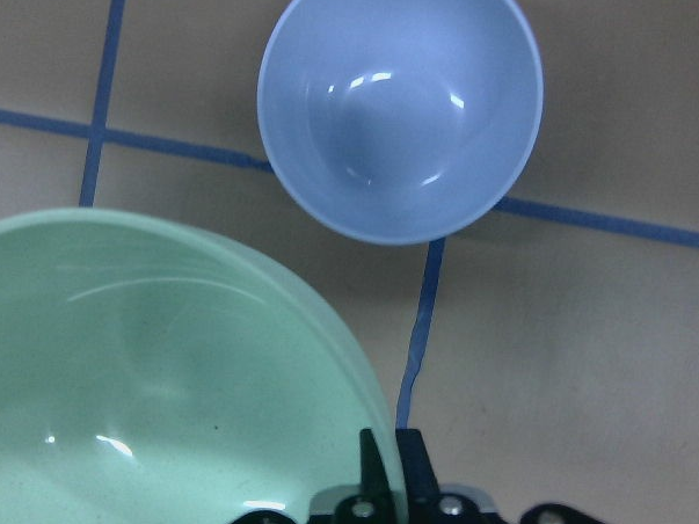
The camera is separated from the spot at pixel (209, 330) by 8.2 in.
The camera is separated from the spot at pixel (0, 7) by 14.6 in.
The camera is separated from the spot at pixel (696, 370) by 13.6 in.
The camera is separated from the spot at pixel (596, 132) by 13.6 in.
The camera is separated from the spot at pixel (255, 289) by 8.1 in.
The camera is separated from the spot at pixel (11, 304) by 7.4 in.
